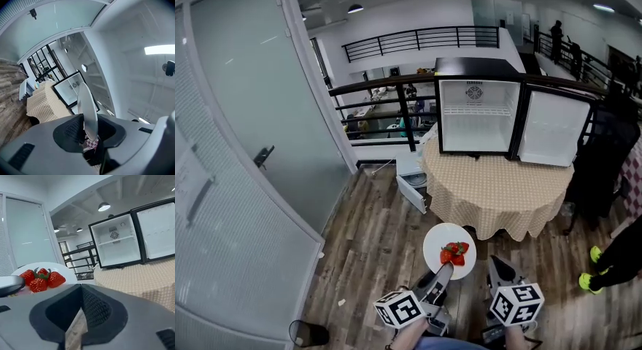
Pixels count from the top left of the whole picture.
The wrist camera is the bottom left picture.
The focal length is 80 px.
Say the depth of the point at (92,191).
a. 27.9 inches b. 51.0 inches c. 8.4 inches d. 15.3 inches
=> b
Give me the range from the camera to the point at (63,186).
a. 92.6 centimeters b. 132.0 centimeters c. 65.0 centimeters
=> b
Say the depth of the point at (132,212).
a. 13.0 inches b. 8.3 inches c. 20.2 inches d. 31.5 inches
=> c
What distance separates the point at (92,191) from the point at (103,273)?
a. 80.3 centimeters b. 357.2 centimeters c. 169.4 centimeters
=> c
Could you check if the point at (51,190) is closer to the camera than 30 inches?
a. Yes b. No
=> b
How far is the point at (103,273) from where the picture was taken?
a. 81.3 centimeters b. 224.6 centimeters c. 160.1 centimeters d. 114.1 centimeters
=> a
